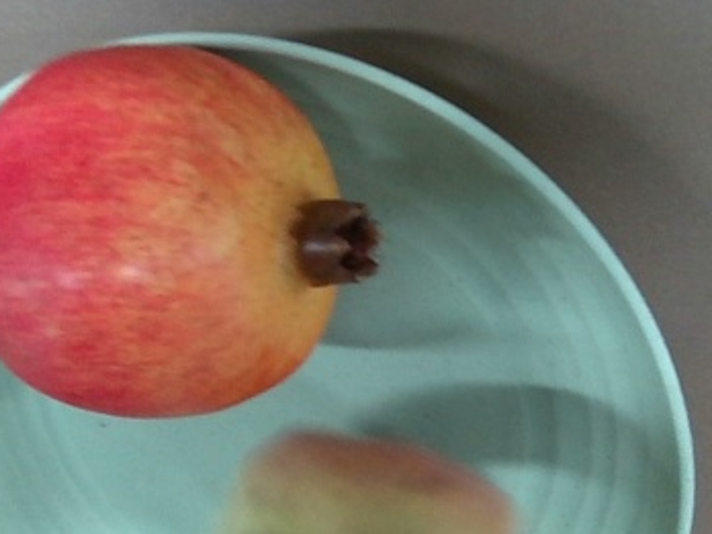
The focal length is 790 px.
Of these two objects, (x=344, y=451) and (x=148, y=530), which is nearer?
(x=344, y=451)

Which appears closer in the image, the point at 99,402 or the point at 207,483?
the point at 99,402

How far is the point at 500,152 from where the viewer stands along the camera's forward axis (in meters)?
0.165

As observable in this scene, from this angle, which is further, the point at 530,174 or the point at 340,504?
the point at 340,504

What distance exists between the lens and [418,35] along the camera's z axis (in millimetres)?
185

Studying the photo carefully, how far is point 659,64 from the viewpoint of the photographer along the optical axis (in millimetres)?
173

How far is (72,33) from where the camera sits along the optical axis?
0.207 meters

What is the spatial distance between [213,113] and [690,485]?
13.1 centimetres

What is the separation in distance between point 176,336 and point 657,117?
11.3cm

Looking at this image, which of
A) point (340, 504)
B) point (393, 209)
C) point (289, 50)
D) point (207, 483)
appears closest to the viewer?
point (289, 50)

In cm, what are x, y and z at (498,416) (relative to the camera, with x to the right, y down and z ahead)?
(3.7, 3.9, 20.6)

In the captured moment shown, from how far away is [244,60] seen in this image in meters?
0.178

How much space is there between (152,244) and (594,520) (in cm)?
13.3

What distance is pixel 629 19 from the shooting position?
17.2cm

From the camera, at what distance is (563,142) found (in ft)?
0.604

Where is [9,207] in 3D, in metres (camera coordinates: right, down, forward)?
(-0.066, -0.011, 0.150)

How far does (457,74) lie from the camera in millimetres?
186

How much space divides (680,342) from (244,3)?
0.132m

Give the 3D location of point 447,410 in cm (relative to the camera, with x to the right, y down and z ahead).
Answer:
(2.4, 3.8, 21.0)

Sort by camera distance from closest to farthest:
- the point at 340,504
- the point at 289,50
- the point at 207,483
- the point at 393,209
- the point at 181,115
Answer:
the point at 181,115
the point at 289,50
the point at 393,209
the point at 340,504
the point at 207,483

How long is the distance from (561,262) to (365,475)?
8.3 centimetres

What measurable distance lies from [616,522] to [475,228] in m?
0.084

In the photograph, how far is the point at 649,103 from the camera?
0.176 metres
